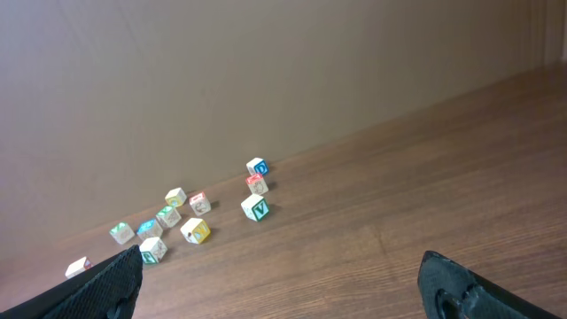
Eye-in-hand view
Q1. Width across the cube at <196, 230>, please. Reply in plain English.
A1. A grasp on the cube at <196, 230> requires a jaw opening of about 4.0 centimeters.

